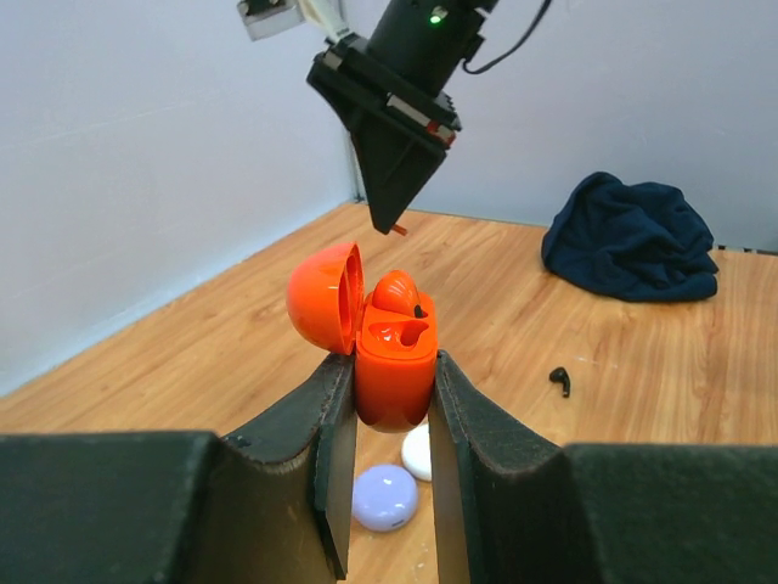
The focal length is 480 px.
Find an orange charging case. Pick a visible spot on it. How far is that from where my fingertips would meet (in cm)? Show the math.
Where the fingertips would meet: pixel (394, 355), depth ≈ 14.9 cm
Orange charging case: pixel (395, 347), depth ≈ 11.5 cm
Ahead = object depth - fingertip depth = 11.5 - 14.9 = -3.4 cm
Right of the fingertips ≈ 0.1 cm
Down from the fingertips ≈ -0.6 cm
Total distance = √(ahead² + right² + down²) = √((-3.4)² + 0.1² + (-0.6)²) = 3.5 cm
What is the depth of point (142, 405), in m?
0.478
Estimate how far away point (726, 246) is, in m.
0.686
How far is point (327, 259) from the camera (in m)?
0.122
